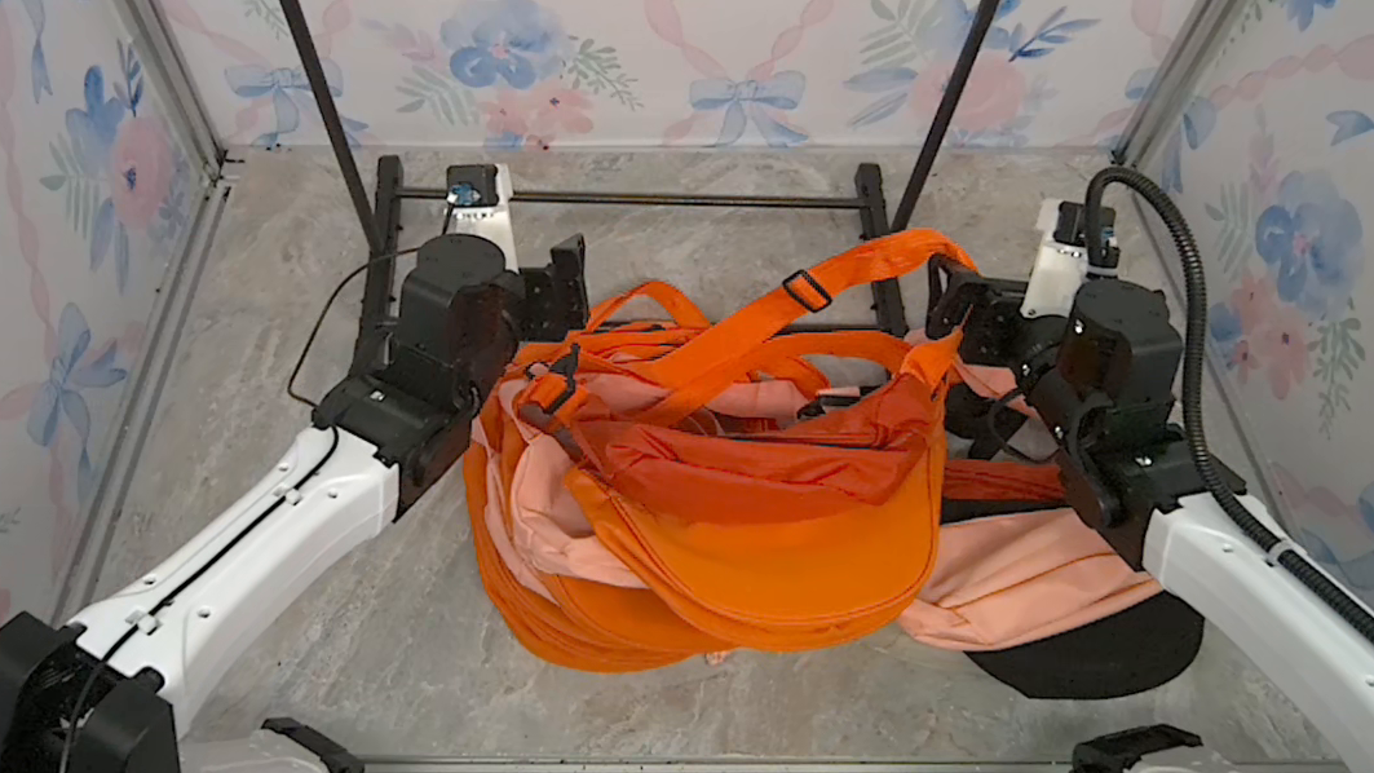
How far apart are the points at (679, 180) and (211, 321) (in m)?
0.573
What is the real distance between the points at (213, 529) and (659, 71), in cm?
81.4
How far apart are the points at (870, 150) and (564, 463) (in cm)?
62.7
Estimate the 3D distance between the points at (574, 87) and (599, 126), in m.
0.069
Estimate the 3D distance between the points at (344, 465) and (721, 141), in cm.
81.7
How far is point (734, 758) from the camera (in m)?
0.806
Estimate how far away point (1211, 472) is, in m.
0.598
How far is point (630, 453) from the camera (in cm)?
74.5
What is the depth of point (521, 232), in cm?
116.0
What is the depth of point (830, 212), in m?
1.187
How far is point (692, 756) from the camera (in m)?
0.807
